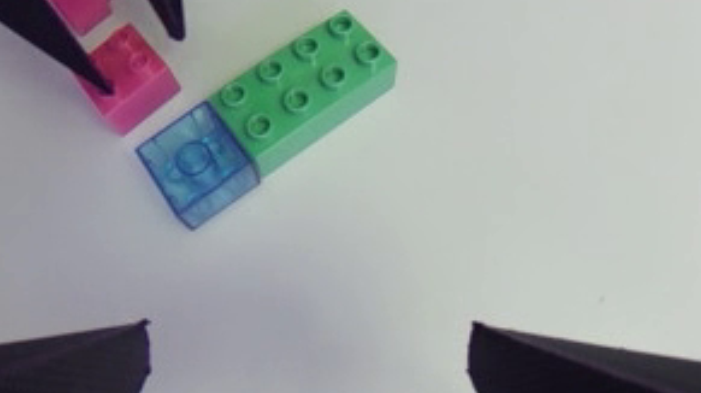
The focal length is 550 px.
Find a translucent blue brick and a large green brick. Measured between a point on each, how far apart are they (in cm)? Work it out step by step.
Translucent blue brick: at (196, 160), depth ~ 18.4 cm
Large green brick: at (319, 80), depth ~ 19.3 cm
Offset in the image plane ~ 5.1 cm
Depth offset = 19.3 - 18.4 = 0.9 cm
Distance = sqrt(offset in the image plane**2 + depth offset**2) = sqrt(5.1**2 + 0.9**2) = 5.2 cm
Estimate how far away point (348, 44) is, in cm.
19.7
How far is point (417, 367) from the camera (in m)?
0.18
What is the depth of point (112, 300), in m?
0.19
